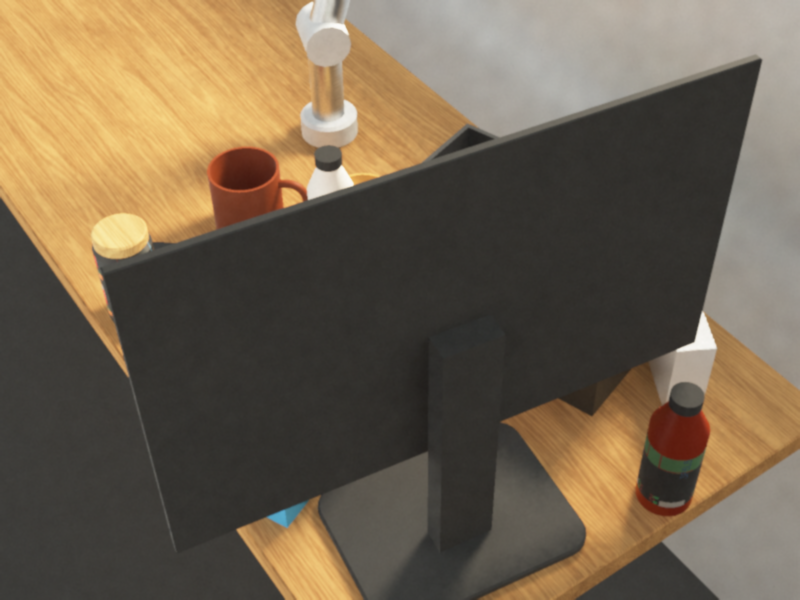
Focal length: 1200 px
Is the monitor at (417,328) more remote from the camera than the bottle at (673,452)? No
The mug at (246,176) — depth (feet)? Just the number. 4.8
Is the spot at pixel (740,545) nearer than 7.4 feet to the camera or not? Yes
The spot at pixel (354,421): how much farther than the spot at pixel (252,257) (feet)? Just the number. 0.6
